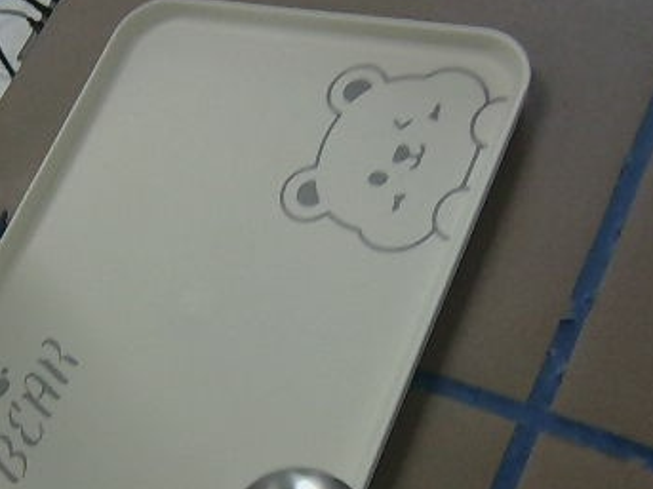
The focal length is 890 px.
the depth at the spot at 347,191? Measure in centimetres. 47.1 cm
Compute the depth of the spot at 532,170 in camera coordinates. Measure in centimetres. 44.4 cm
is the spot at 366,324 further away than 57 cm from cam
Return a boolean. False
Say whether the spot at 593,472 is located less than 60 cm from the camera that shot this. Return a boolean. True
